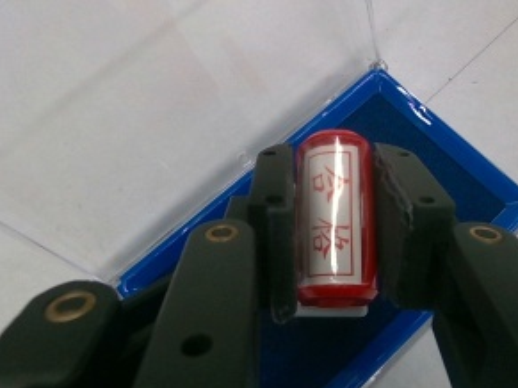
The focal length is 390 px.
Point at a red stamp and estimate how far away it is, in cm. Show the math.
Location: (335, 218)
Opposite edges: (336, 130), (336, 310)
Size in pixels = 310 - 130 = 180 px
Physical size ≈ 4.8 cm
Distance = focal length × physical size / size in pixels = 390 × 4.8 / 180 = 10.4 cm
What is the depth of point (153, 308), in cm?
7.6
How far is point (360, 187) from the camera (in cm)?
10.3
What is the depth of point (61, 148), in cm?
17.0
